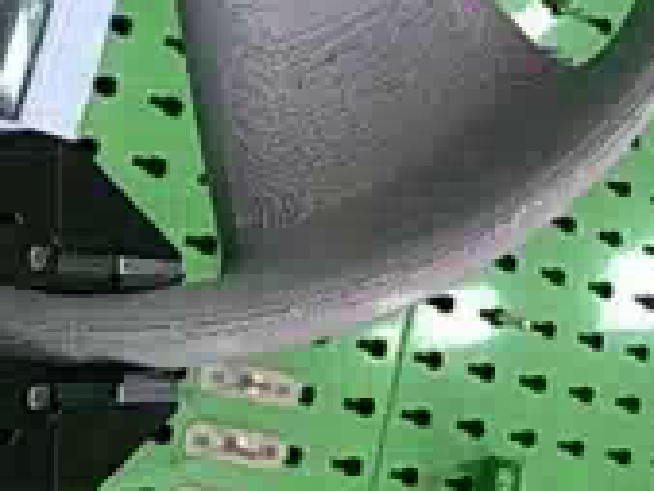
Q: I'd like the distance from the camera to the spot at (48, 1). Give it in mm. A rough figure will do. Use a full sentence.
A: Along the camera's viewing axis, the spot at (48, 1) is 543 mm out.
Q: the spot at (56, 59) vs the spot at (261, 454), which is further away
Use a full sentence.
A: Ranking the spot at (56, 59) and the spot at (261, 454) by depth, the farther comes out as the spot at (261, 454).
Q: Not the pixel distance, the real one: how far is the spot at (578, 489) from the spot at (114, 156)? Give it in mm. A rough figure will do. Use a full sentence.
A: Going straight from the spot at (578, 489) to the spot at (114, 156) covers 475 mm.
